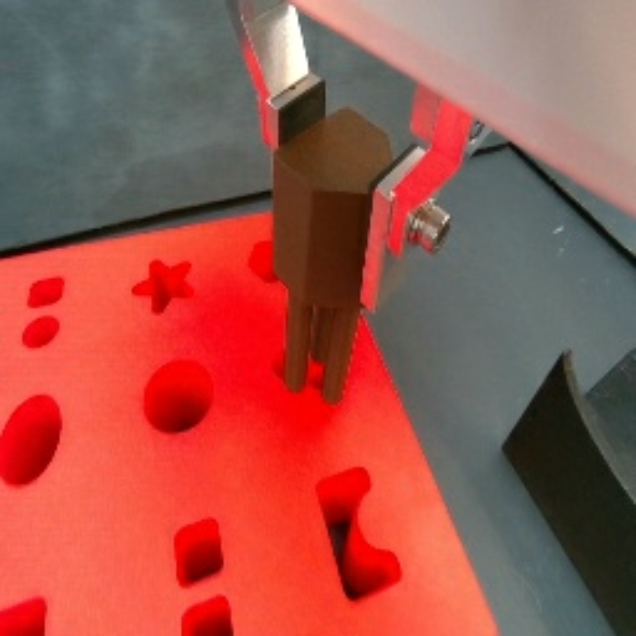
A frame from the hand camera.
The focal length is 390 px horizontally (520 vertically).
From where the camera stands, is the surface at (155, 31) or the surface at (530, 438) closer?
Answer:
the surface at (530, 438)
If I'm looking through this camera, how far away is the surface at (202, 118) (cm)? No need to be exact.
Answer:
35 centimetres
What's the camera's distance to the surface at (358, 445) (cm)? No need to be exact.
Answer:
19 centimetres
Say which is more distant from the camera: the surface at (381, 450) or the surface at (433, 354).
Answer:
the surface at (433, 354)
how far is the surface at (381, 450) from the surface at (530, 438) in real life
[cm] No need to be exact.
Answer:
11 centimetres
